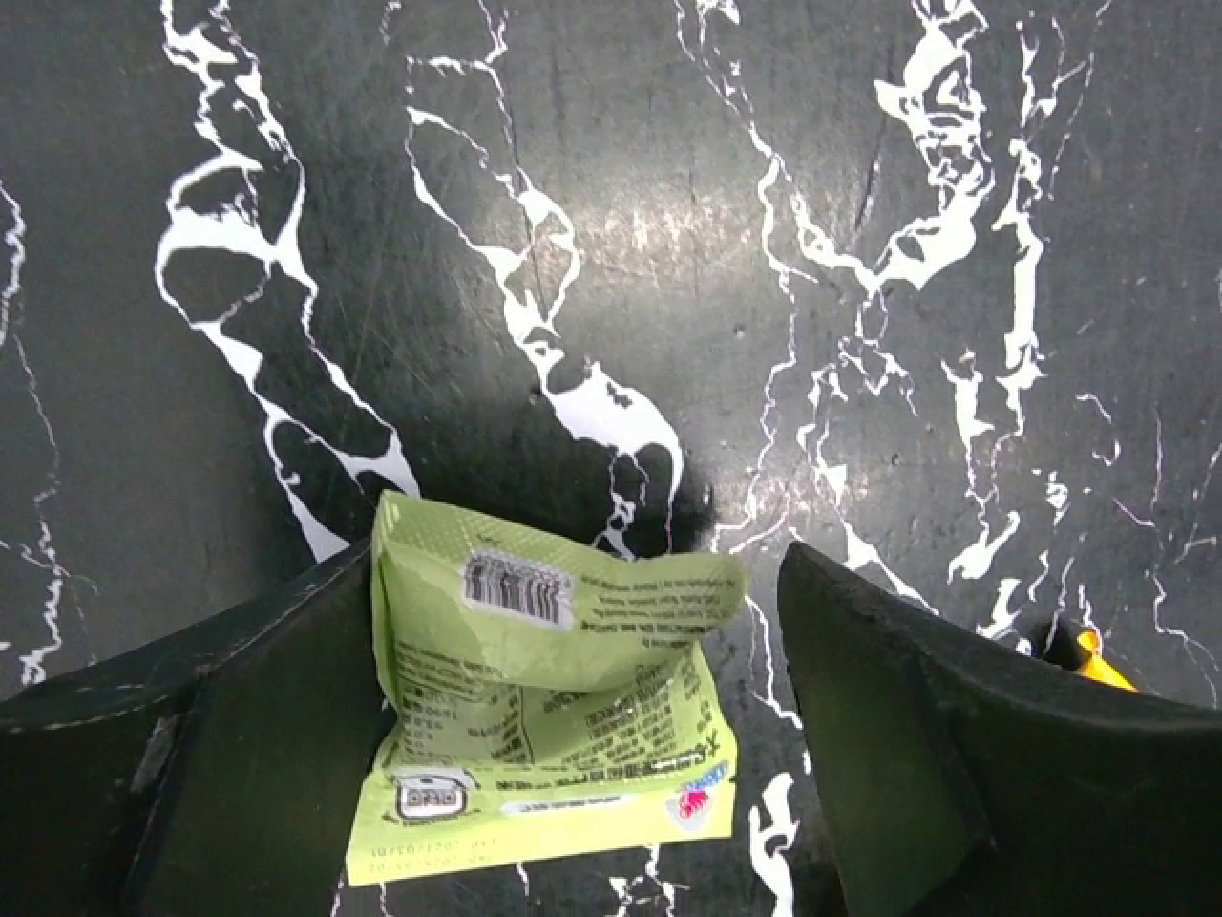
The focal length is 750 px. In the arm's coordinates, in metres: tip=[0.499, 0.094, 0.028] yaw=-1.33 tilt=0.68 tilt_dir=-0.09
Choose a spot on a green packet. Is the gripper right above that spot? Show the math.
Green packet: pixel (545, 677)
Spot straight below the gripper: (587, 558)
Error right in the picture ≈ -0.013 m
Error up in the picture ≈ -0.012 m
Picture right, in the arm's axes = (cos(yaw), sin(yaw)) = (cos(-1.33), sin(-1.33)) = (0.238, -0.971)
Picture up, in the arm's axes = (-sin(yaw), cos(yaw)) = (0.971, 0.238)
Move = error right × picture right + error up × picture up = -0.013 × (0.238, -0.971) + (-0.012) × (0.971, 0.238) = (-0.015, 0.010) m
Goal = tip + move = (0.499, 0.094) + (-0.015, 0.010) = (0.484, 0.104) m
Length of the move = √((-0.015)² + 0.010²) = 0.018 m
Lined up (within 0.02 m)? 0.018 < 0.02, so yes
